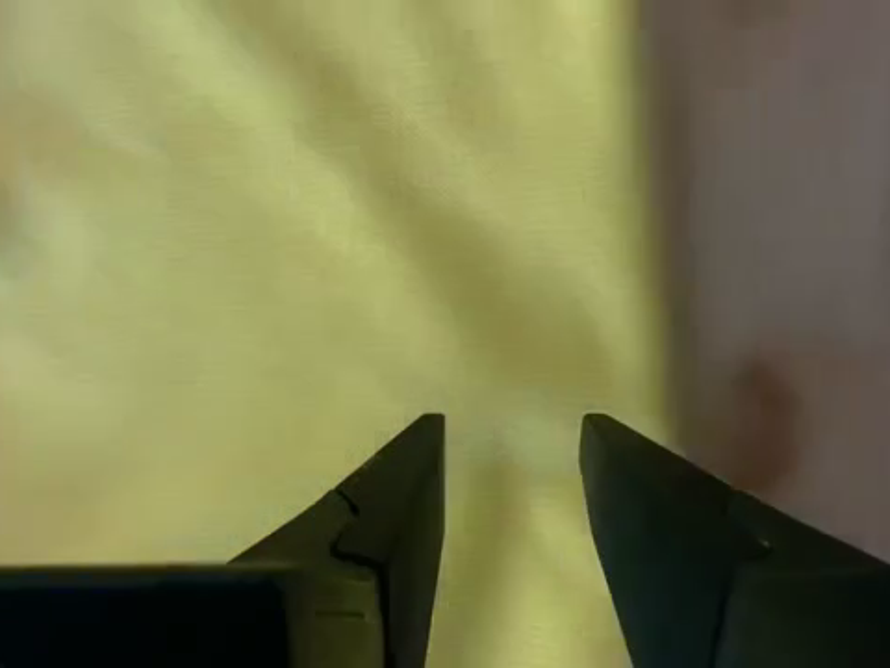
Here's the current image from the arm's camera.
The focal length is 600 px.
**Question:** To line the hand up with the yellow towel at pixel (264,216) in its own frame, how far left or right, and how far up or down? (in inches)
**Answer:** 2.3 inches to the left, then 1.3 inches up

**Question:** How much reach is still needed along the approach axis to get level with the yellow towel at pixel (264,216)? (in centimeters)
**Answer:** 4.8 centimeters

